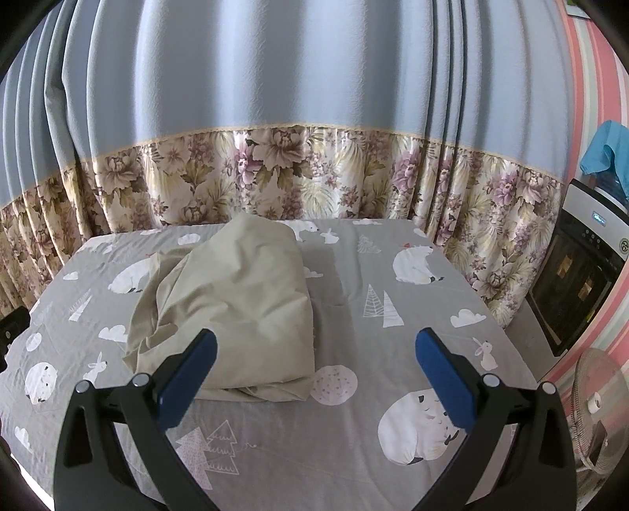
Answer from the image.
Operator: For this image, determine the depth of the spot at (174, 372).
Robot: 0.071 meters
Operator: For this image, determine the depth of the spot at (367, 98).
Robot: 0.481 meters
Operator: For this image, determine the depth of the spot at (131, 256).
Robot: 0.458 meters
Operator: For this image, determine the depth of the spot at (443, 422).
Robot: 0.204 meters
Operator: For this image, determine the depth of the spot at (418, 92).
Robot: 0.466 meters
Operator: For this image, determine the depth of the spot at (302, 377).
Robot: 0.212 meters
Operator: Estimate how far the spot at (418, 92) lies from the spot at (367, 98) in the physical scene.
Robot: 0.142 meters
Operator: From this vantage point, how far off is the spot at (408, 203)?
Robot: 0.641 meters
